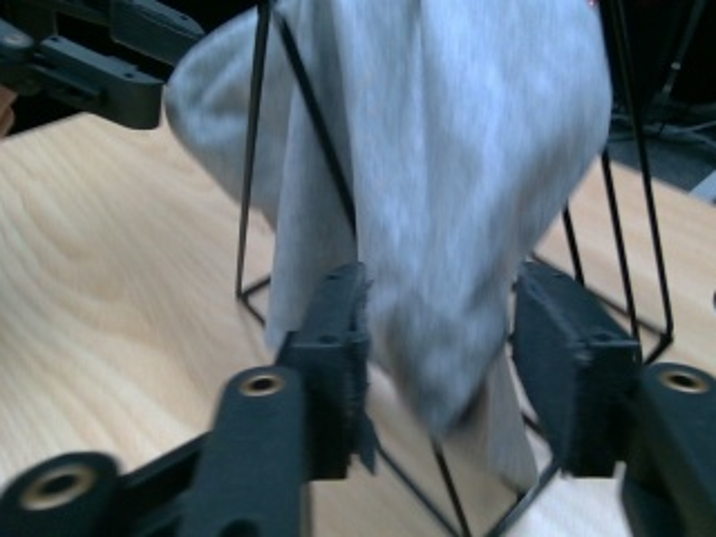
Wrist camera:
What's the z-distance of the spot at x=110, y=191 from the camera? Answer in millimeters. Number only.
392
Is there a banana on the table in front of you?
No, there is no banana in view.
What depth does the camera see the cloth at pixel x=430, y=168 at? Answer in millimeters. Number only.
137
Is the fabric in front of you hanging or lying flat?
Hanging down in loose folds
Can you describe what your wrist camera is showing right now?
A pale grey-blue fabric hangs down among thin black wires or rods above a light wood-grain surface. Black gripper fingers are at the bottom of the view, and another dark mechanical part is at the upper left. The background at the top is mostly dark.
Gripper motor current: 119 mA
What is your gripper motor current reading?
119 mA
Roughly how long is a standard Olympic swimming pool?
50 metres
